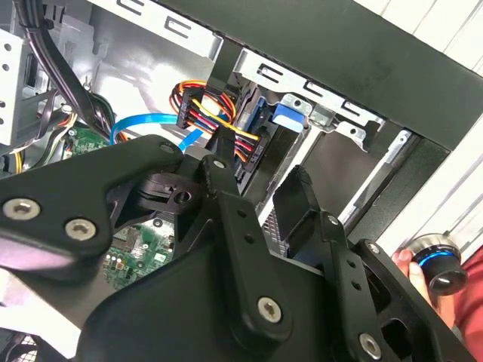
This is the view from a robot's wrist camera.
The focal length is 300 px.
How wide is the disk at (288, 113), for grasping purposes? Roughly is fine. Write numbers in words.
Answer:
one centimetre
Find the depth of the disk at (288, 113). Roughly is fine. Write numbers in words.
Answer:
sixteen centimetres
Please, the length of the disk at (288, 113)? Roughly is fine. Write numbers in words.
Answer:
two centimetres
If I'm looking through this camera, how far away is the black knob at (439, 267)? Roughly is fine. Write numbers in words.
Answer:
thirty-seven centimetres
